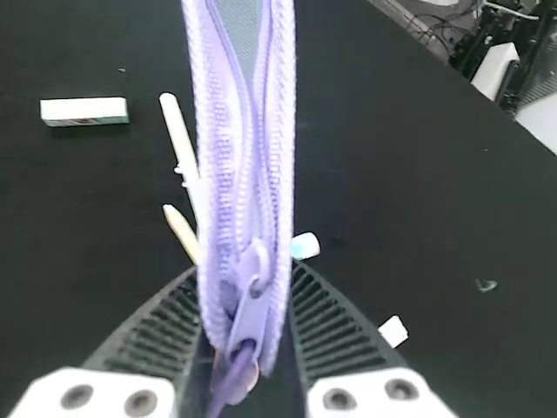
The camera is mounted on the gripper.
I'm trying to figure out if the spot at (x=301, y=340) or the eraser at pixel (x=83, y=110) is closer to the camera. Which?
The spot at (x=301, y=340), it seems.
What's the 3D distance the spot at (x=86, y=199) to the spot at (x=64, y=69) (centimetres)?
Best guess: 11.5 cm.
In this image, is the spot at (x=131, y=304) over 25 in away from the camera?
no
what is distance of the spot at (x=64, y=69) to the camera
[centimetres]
The camera is 33.6 cm from the spot at (x=64, y=69).
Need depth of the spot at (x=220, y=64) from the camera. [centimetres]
9.2 cm, roughly.
